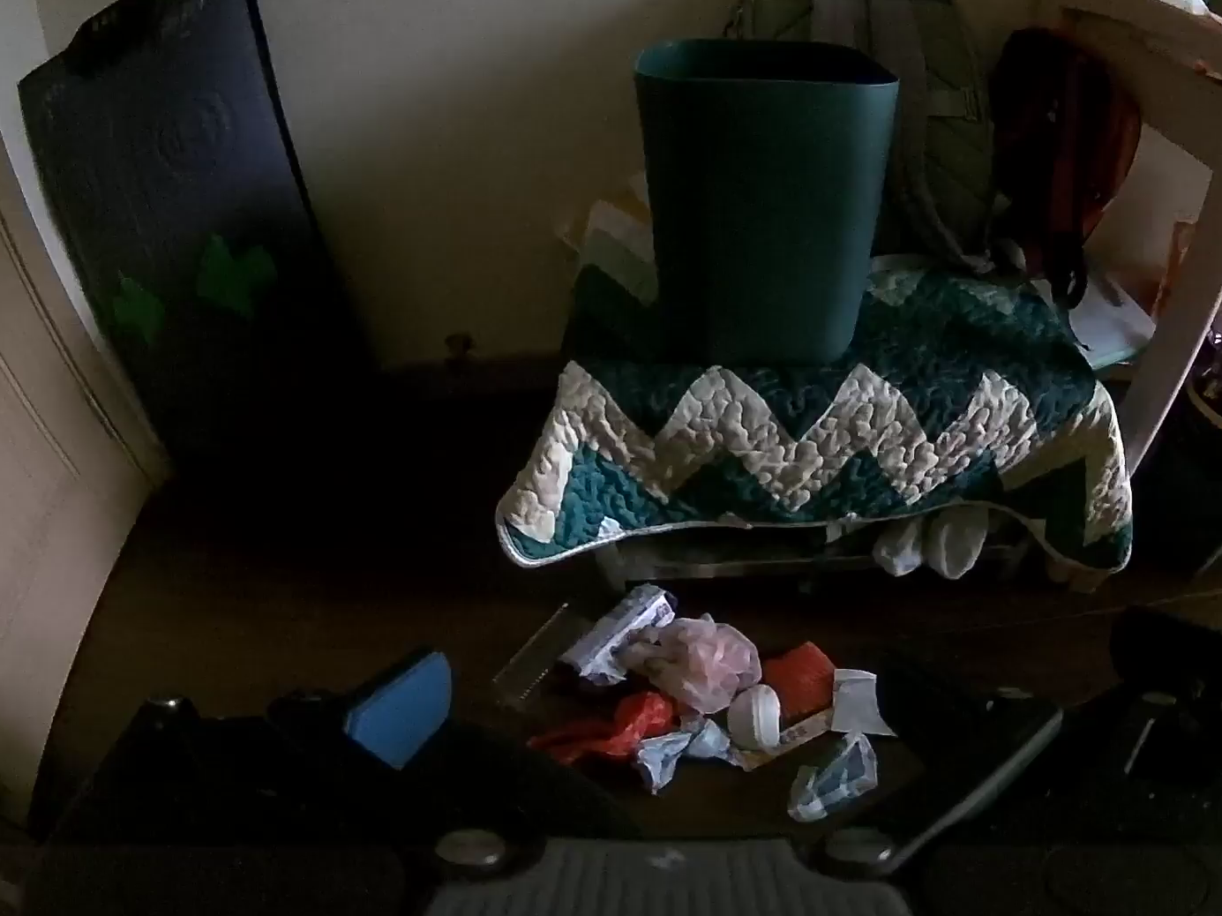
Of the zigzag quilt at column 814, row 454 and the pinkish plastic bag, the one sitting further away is the pinkish plastic bag.
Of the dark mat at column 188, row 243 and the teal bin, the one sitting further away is the dark mat.
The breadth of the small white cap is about 66 millimeters.
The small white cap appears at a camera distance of 757 millimeters.
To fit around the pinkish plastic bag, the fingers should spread 105 millimeters.
